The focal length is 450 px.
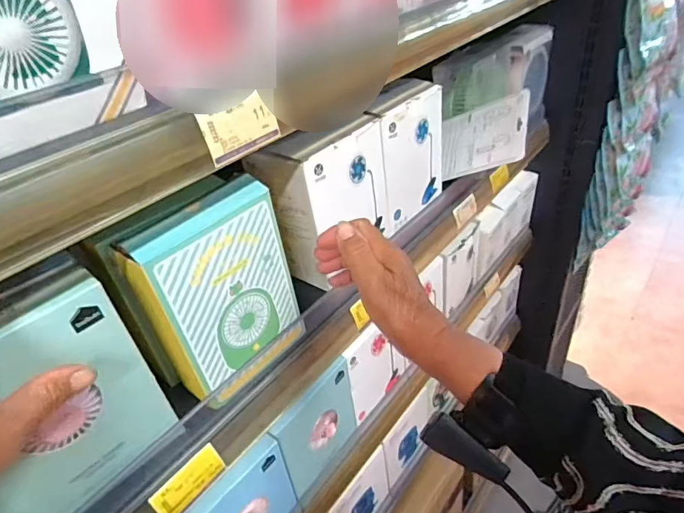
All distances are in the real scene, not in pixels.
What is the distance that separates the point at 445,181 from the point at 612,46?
18.07 inches

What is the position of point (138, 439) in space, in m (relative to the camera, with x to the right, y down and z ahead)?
(-0.171, 0.154, 0.382)

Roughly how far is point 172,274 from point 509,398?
0.902 feet

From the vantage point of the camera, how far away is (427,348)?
0.363 m

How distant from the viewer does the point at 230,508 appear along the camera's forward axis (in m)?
0.482

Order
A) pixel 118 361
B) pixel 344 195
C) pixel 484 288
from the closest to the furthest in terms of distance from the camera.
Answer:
pixel 118 361
pixel 344 195
pixel 484 288

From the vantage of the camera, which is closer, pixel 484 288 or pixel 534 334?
pixel 484 288

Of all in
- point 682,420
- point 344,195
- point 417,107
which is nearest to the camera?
point 344,195

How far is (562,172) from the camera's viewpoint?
99.7 cm

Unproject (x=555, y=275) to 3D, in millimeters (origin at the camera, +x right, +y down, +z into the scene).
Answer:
(552, 50, 1155)

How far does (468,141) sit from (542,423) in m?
0.486

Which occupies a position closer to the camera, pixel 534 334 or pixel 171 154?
pixel 171 154

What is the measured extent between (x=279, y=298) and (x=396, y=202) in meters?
0.239

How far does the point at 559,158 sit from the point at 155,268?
91.9cm

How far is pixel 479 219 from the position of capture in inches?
33.89

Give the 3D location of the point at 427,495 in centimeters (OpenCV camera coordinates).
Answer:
(18.8, 52.7, 97.7)

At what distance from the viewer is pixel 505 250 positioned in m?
1.000

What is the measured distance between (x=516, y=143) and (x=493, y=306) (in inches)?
20.68

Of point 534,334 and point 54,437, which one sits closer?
point 54,437

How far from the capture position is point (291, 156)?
0.471 meters

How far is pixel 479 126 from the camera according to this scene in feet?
2.327

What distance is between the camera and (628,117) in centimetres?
90.5

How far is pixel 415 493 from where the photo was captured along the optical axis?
93.8cm
